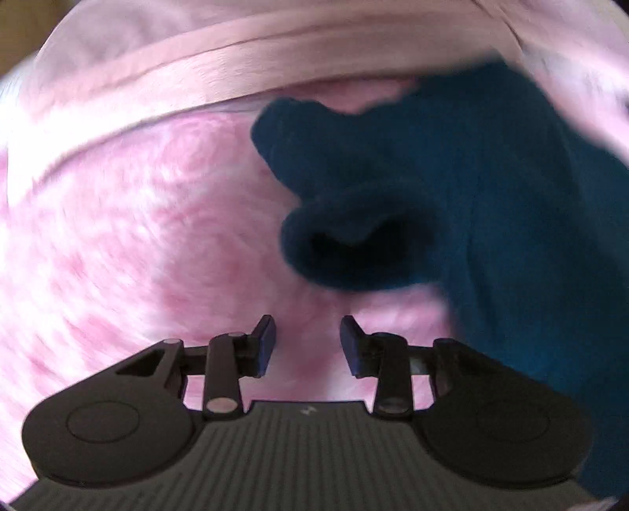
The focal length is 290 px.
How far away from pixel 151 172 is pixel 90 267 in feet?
0.367

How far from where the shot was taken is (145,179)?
249 mm

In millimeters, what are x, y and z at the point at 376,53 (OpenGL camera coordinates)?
(76, 223, -264)

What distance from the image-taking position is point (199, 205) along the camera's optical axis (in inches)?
8.91

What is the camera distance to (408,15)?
23.4 cm

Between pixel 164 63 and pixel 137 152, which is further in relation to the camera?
pixel 137 152

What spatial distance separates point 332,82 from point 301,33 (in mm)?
69

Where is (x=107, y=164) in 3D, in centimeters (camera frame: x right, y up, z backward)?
(-23.0, 10.4, -26.9)

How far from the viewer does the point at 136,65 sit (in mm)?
222

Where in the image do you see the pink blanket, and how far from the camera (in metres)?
(138, 236), 0.212 metres

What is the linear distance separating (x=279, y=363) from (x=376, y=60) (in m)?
0.315

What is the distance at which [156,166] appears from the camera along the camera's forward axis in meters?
0.258

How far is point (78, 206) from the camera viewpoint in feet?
0.779

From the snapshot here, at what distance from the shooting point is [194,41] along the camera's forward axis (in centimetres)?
22.3

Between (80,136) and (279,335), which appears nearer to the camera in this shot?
(279,335)

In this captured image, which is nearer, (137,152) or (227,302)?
(227,302)

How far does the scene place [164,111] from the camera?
0.875ft

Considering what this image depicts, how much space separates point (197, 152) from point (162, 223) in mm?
89
